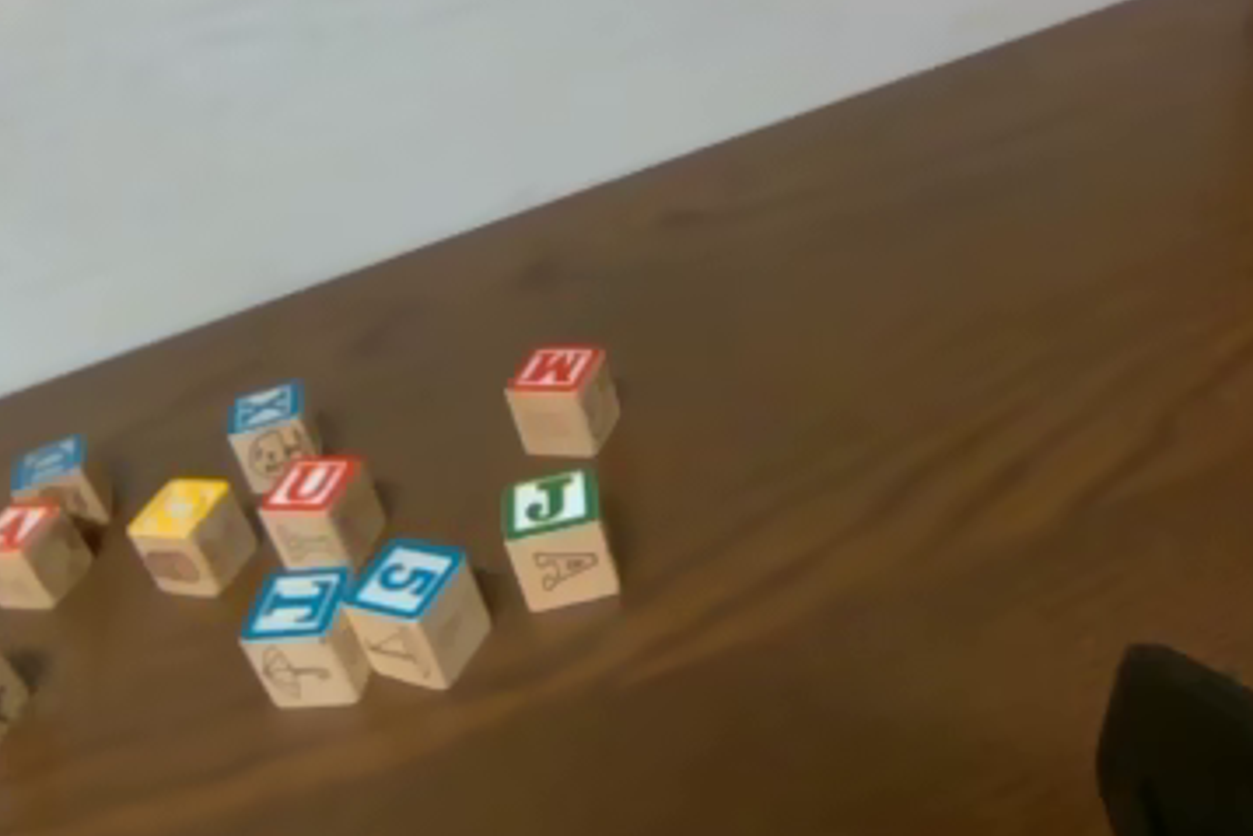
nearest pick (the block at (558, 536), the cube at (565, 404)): block
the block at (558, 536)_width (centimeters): 3
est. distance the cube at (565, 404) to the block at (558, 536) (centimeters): 8
